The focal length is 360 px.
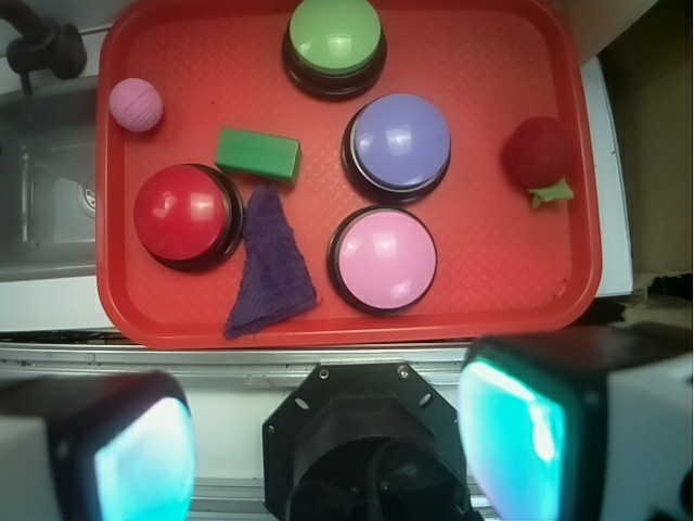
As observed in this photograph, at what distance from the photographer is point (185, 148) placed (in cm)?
29.2

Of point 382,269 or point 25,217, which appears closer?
point 382,269

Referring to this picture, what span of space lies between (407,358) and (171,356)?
0.186 meters

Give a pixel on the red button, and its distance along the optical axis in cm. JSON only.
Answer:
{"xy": [187, 215], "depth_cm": 25.7}

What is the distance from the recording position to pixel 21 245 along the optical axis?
307mm

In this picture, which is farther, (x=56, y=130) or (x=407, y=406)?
(x=56, y=130)

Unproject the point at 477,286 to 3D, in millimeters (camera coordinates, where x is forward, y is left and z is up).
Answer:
(289, -121, -16)

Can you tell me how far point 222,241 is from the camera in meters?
0.269

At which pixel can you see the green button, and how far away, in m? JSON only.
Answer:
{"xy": [334, 41], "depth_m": 0.263}

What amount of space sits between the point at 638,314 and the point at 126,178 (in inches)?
17.97

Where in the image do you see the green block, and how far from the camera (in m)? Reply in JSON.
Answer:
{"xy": [258, 155], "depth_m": 0.262}

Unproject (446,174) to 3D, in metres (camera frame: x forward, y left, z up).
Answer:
(0.292, -0.096, 0.075)

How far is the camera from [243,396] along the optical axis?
28.3 centimetres

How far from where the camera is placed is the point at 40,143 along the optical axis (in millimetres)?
325

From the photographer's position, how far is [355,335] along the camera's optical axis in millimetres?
279

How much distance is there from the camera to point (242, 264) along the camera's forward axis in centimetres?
29.0

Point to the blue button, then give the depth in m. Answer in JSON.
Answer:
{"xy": [398, 144], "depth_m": 0.263}

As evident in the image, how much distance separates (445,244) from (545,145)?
107 millimetres

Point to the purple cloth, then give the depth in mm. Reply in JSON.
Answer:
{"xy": [269, 266], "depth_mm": 277}

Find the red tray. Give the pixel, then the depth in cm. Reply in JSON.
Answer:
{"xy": [477, 315], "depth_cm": 28.6}

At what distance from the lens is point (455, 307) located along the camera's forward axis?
0.948 feet

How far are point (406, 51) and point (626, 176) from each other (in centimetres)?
22.5
